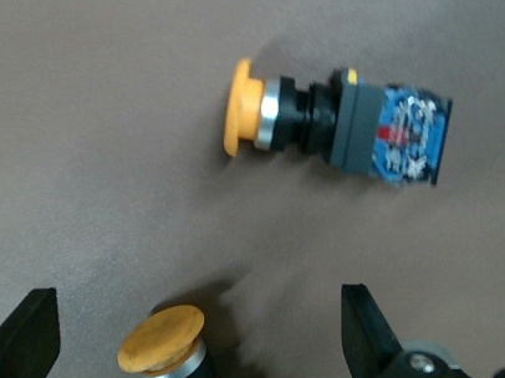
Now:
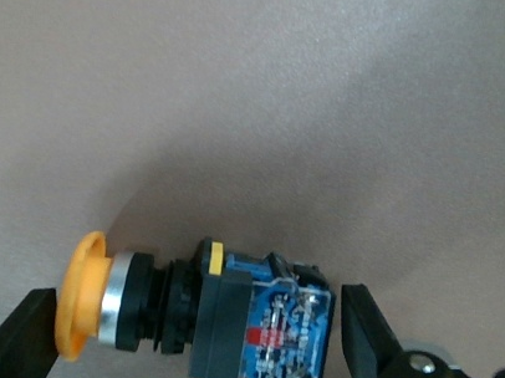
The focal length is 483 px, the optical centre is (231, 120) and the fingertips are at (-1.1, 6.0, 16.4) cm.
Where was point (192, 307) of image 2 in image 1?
[332, 114]
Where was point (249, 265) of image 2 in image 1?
[378, 85]
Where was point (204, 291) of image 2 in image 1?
[345, 98]
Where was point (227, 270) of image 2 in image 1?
[361, 85]
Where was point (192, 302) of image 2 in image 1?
[332, 111]
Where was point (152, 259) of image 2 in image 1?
[294, 83]
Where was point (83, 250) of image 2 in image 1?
[244, 69]
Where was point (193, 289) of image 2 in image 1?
[333, 101]
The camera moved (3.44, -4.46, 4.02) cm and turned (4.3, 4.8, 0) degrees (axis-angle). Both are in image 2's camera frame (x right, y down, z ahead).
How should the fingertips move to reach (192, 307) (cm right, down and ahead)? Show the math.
In image 1: (332, 114)
Lens distortion: small
Corrected for the turn = (332, 114) rotated by (-4.3, -4.8, 0) degrees = (291, 150)
Shift in y = 150 - 307 = -157 px
Pixels from centre = 150 - 120 = 30 px
Depth = (focal length * move down - pixels from centre * move ahead) / shift = (483 * (-4.46) - 30 * 4.02) / (-157) = (-2154.18 - 120.6) / (-157) = -2274.78 / (-157) = 14.5 cm
Right of the camera = (x - centre x) * depth / focal length = (192 - 231) * 14.5 / 483 = -1.2 cm
Down from the camera = (y - centre y) * depth / focal length = (307 - 120) * 14.5 / 483 = 5.6 cm
Offset = (right, down, depth) - fingertips = (-1.2, 5.6, 14.5) - (-1.1, 6.0, 16.4) = (-0.1, -0.4, -1.9) cm
Would closing now pinch that exact spot? yes
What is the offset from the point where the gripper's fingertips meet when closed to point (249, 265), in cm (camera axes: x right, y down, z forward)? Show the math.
In image 1: (378, 85)
Lens distortion: small
Corrected for the turn = (378, 85) rotated by (-4.3, -4.8, 0) degrees = (334, 122)
Shift in y = 122 - 265 = -143 px
Pixels from centre = 122 - 120 = 2 px
Depth = (focal length * move down - pixels from centre * move ahead) / shift = (483 * (-4.46) - 2 * 4.02) / (-143) = (-2154.18 - 8.04) / (-143) = -2162.22 / (-143) = 15.1 cm
Right of the camera = (x - centre x) * depth / focal length = (249 - 231) * 15.1 / 483 = 0.6 cm
Down from the camera = (y - centre y) * depth / focal length = (265 - 120) * 15.1 / 483 = 4.5 cm
Offset = (right, down, depth) - fingertips = (0.6, 4.5, 15.1) - (-1.1, 6.0, 16.4) = (1.7, -1.5, -1.3) cm
Would closing now pinch that exact spot? maybe
